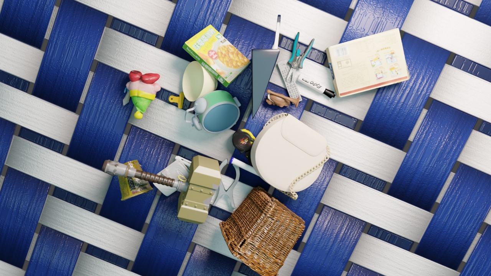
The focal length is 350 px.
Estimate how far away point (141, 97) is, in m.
1.02
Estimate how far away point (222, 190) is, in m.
1.11
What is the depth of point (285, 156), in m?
0.99
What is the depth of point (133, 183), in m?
1.05
